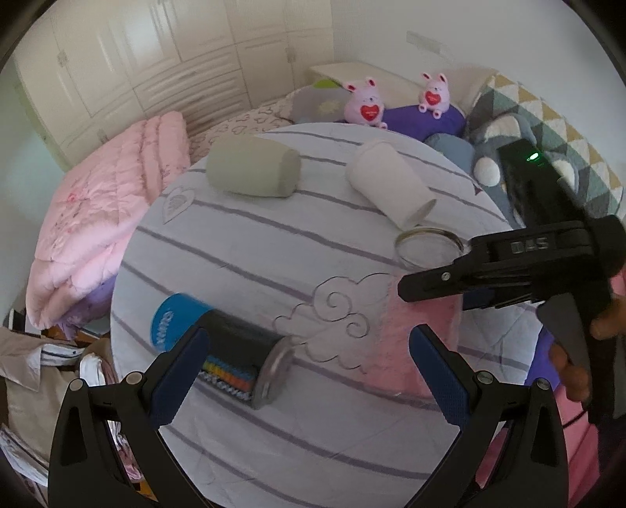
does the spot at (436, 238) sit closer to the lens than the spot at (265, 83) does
yes

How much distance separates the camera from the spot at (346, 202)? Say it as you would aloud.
twenty-nine centimetres

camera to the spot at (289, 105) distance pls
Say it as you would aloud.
one hundred seventeen centimetres

